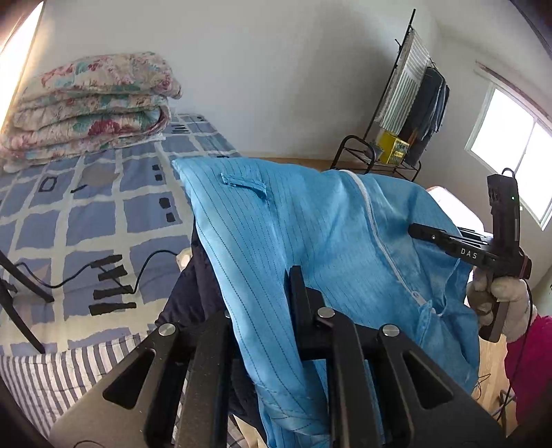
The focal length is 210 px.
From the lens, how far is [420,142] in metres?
1.737

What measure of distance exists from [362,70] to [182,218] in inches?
73.15

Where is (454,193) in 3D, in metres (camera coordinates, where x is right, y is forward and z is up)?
(2.398, 2.115, 0.349)

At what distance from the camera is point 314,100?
1.423m

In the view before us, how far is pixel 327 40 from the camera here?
3.534 ft

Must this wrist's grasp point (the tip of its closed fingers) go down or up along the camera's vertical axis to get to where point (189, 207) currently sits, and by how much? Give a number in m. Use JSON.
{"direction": "up", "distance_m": 0.059}

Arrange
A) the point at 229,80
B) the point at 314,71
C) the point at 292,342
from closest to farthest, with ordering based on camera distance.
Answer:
the point at 292,342 → the point at 229,80 → the point at 314,71

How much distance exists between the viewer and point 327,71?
1.274m

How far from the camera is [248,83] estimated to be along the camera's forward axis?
1.085 meters

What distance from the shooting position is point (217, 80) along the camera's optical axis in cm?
96.6

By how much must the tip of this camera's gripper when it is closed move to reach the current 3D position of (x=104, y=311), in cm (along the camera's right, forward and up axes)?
(-24.8, 8.0, -9.8)

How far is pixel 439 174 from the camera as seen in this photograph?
2195 millimetres

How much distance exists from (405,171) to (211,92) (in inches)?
101.05

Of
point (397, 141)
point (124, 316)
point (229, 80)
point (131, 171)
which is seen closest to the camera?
point (124, 316)

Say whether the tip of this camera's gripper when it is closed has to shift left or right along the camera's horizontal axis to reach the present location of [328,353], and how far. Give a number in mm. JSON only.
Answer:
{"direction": "right", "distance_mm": 18}

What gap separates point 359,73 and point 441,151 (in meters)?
1.664

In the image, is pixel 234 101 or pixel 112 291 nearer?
pixel 112 291

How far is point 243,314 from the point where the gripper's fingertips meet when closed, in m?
0.064

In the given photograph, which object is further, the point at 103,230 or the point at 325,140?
the point at 325,140

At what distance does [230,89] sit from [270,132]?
0.455 m

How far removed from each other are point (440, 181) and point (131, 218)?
10.352 feet

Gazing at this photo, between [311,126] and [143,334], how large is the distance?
1704 mm

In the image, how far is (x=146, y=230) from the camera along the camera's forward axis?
35.9cm

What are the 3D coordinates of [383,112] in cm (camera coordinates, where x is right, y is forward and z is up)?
(83.8, 136.9, 83.5)

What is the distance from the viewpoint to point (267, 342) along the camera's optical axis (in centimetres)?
6.3

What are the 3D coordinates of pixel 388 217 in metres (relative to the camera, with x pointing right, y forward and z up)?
(0.114, 0.195, 0.002)
